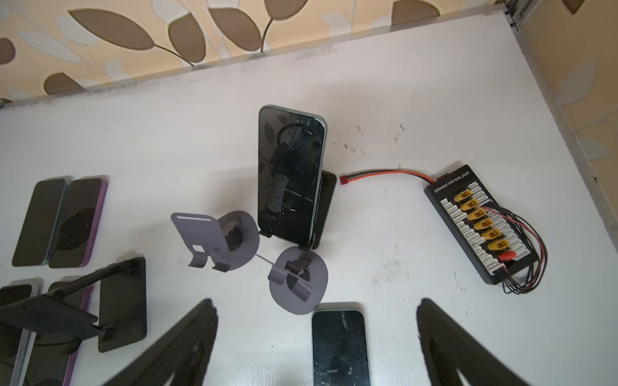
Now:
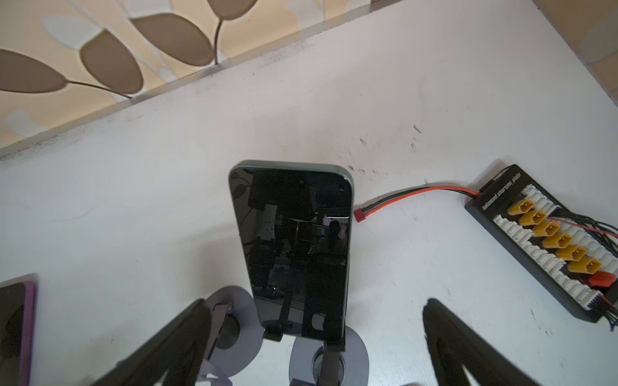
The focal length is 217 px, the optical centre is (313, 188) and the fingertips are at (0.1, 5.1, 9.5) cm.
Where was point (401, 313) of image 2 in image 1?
[358, 254]
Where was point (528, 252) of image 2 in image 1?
[460, 229]
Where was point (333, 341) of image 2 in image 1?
[304, 244]
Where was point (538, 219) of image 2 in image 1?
[472, 206]
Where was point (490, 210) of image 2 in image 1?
[439, 194]
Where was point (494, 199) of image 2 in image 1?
[444, 186]
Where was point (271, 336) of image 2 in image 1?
[265, 233]
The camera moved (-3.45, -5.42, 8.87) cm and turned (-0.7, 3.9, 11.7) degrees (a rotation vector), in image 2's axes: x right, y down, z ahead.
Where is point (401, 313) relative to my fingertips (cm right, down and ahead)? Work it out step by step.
Same point in image 1: (358, 254)
Lens distortion: small
Corrected for the turn = (358, 254) rotated by (0.7, -3.9, -11.7) degrees = (355, 241)
Shift in y = 241 - 313 = -72 px
Pixels from centre = 241 - 188 = 53 px
Depth = (focal length * move down - pixels from centre * move ahead) / shift = (217 * (-5.42) - 53 * 8.87) / (-72) = (-1176.14 - 470.11) / (-72) = -1646.25 / (-72) = 22.9 cm
Right of the camera ≈ 9.2 cm
Down from the camera ≈ 12.4 cm
From the fingertips = (right, down, depth) - fingertips = (9.2, 12.4, 22.9) - (0.1, 5.1, 9.5) = (9.1, 7.3, 13.4) cm
Is that point where the fingertips would close? no
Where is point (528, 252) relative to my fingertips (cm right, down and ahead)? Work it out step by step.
Same point in image 1: (460, 229)
Lens distortion: small
Corrected for the turn = (460, 229) rotated by (0.7, -3.9, -11.7) degrees = (444, 197)
Shift in x = 444 - 528 = -84 px
Pixels from centre = 444 - 313 = 131 px
Depth = (focal length * move right - pixels from centre * move ahead) / shift = (217 * (-3.45) - 131 * 8.87) / (-84) = (-748.65 - 1161.97) / (-84) = -1910.62 / (-84) = 22.7 cm
Right of the camera ≈ 22.5 cm
Down from the camera ≈ 6.3 cm
From the fingertips = (right, down, depth) - fingertips = (22.5, 6.3, 22.7) - (0.1, 5.1, 9.5) = (22.4, 1.2, 13.2) cm
Is that point where the fingertips would close? no
